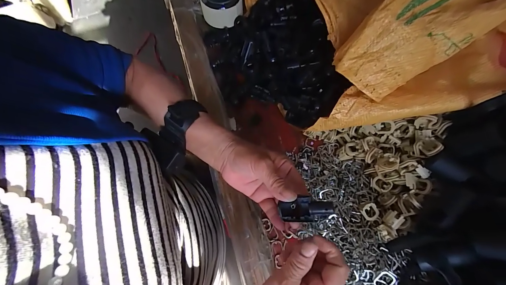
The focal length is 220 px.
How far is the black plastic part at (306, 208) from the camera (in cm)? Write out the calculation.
Edges: (278, 208), (334, 208)
True size ≈ 5.6 cm
Size in the image = 334 − 278 = 56 px
Depth = focal length × true size / size in the image = 220 × 5.6 / 56 = 22.0 cm
